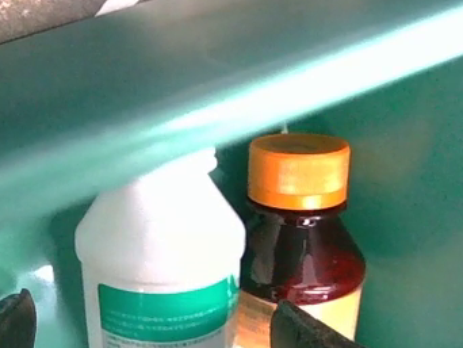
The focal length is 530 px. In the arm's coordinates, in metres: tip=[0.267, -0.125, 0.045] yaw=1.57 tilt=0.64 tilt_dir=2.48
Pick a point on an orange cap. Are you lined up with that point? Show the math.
Orange cap: pixel (298, 171)
Where the gripper would land if lowered vertically: (148, 310)
Gap right in the image ≈ 0.047 m
Gap up in the image ≈ 0.036 m
Image right, in the arm's axes = (cos(yaw), sin(yaw)) = (cos(1.57), sin(1.57)) = (0.001, 1.000)
Image up, in the arm's axes = (-sin(yaw), cos(yaw)) = (-1.000, 0.001)
Move = gap right · image right + gap up · image up = 0.047 · (0.001, 1.000) + 0.036 · (-1.000, 0.001) = (-0.036, 0.047) m
New position = tip + move = (0.267, -0.125) + (-0.036, 0.047) = (0.231, -0.078) m
Length of the move = √((-0.036)² + 0.047²) = 0.059 m
Lined up (within 0.02 m)? 0.059 ≥ 0.02, so no
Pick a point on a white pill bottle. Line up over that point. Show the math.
White pill bottle: pixel (160, 240)
Where the gripper would land if lowered vertically: (148, 310)
Gap right in the image ≈ -0.002 m
Gap up in the image ≈ 0.026 m
Image right, in the arm's axes = (cos(yaw), sin(yaw)) = (cos(1.57), sin(1.57)) = (0.001, 1.000)
Image up, in the arm's axes = (-sin(yaw), cos(yaw)) = (-1.000, 0.001)
Move = gap right · image right + gap up · image up = -0.002 · (0.001, 1.000) + 0.026 · (-1.000, 0.001) = (-0.026, -0.002) m
New position = tip + move = (0.267, -0.125) + (-0.026, -0.002) = (0.241, -0.127) m
Length of the move = √((-0.026)² + (-0.002)²) = 0.026 m
Lined up already (within 0.02 m)? 0.026 ≥ 0.02, so no
